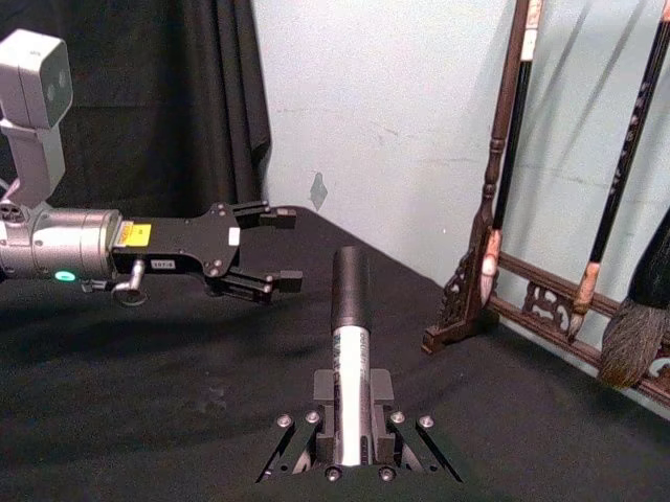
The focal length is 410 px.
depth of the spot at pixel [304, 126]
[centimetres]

It's roughly 79.7 centimeters from the lens.

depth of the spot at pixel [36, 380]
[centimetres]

It's roughly 36.6 centimeters from the lens.

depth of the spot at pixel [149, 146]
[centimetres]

It's roughly 86.1 centimeters from the lens.

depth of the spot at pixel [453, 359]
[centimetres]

It's roughly 40.2 centimeters from the lens.

